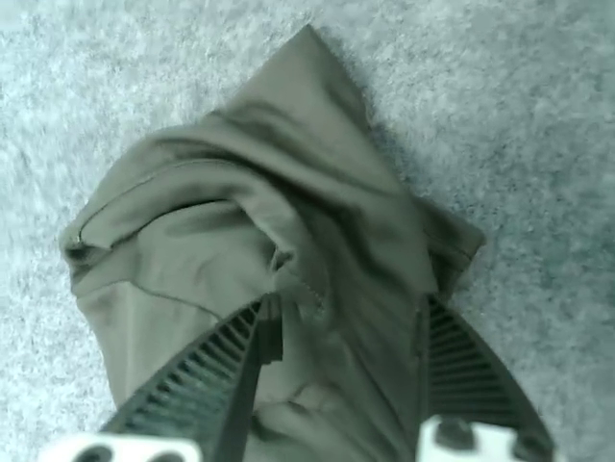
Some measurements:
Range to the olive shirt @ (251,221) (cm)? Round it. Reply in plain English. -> The distance from the camera to the olive shirt @ (251,221) is 17cm.
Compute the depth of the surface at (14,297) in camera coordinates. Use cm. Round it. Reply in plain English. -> The distance from the camera to the surface at (14,297) is 24cm.
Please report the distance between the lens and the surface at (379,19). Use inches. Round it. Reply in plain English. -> From where the picture was taken, the surface at (379,19) is about 8in away.
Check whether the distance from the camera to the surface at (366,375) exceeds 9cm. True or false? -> True
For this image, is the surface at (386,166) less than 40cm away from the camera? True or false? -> True
